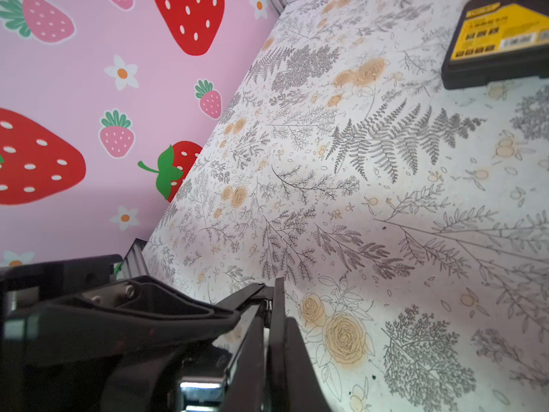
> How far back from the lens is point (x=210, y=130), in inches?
Approximately 25.5 in.
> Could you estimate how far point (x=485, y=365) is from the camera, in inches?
Approximately 6.0 in.
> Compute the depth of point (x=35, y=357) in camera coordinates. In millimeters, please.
Roughly 92 mm from the viewpoint.
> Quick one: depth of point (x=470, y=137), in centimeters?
It's 20.7 cm away.
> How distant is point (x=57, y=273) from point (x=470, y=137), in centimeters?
Close to 31.2 cm.
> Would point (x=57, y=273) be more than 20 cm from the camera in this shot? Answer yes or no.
no
